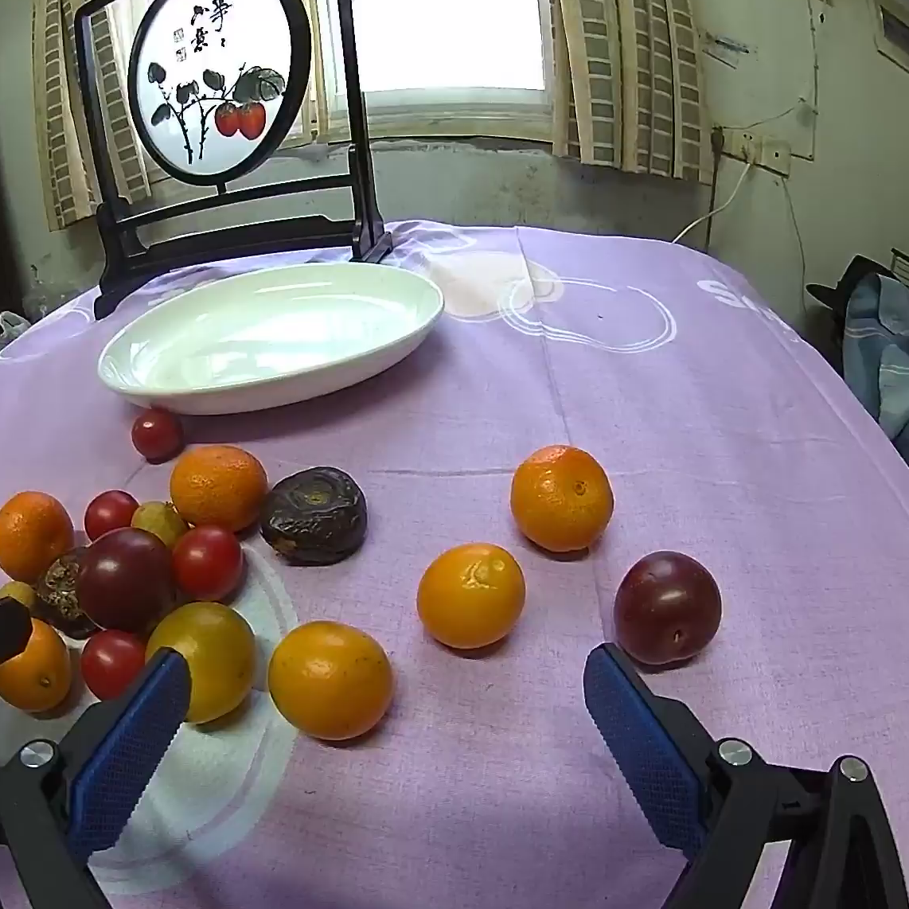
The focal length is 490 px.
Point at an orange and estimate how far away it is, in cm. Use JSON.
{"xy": [331, 683], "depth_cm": 12.9}
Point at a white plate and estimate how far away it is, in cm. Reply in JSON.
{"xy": [269, 337], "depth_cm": 36.1}
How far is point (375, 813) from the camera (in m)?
0.127
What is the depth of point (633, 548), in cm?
18.9
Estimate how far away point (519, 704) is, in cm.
14.9
